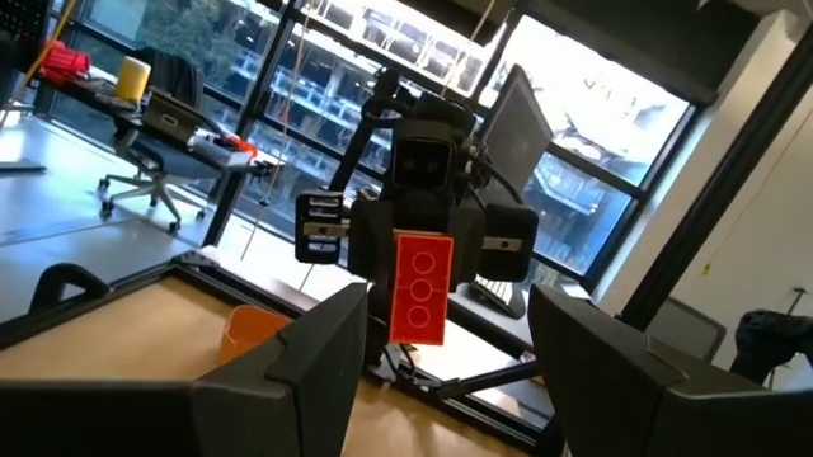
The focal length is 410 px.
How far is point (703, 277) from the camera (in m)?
2.88
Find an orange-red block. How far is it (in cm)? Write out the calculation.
Position in the image: (424, 251)
Endpoints: (417, 343), (425, 235)
Span in pixels = √((425 − 417)² + (343 − 235)²) = 108 px
Real span ≈ 6.5 cm
Distance = focal length × real span / span in pixels = 410 × 6.5 / 108 = 24.7 cm
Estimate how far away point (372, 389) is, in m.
0.68
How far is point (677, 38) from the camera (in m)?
3.12
